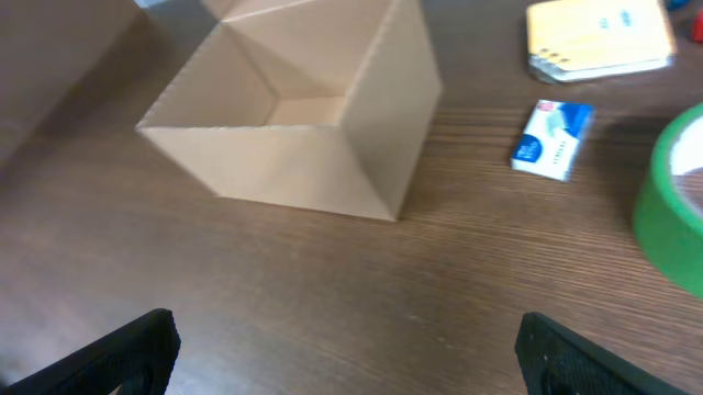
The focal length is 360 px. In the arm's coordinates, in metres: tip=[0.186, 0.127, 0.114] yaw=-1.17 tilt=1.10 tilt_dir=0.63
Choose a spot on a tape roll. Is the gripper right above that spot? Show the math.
Tape roll: at (667, 221)
Going straight down, the gripper lands at: (447, 387)
Error right in the image ≈ 0.112 m
Error up in the image ≈ 0.054 m
Image right, in the arm's axes = (cos(yaw), sin(yaw)) = (cos(-1.17), sin(-1.17)) = (0.390, -0.921)
Image up, in the arm's axes = (-sin(yaw), cos(yaw)) = (0.921, 0.390)
Move = error right · image right + error up · image up = 0.112 · (0.390, -0.921) + 0.054 · (0.921, 0.390) = (0.093, -0.082) m
Target = tip + move = (0.186, 0.127) + (0.093, -0.082) = (0.279, 0.045) m
Distance to move = √(0.093² + (-0.082)²) = 0.124 m
Lined up (within 0.02 m)? 0.124 ≥ 0.02, so no
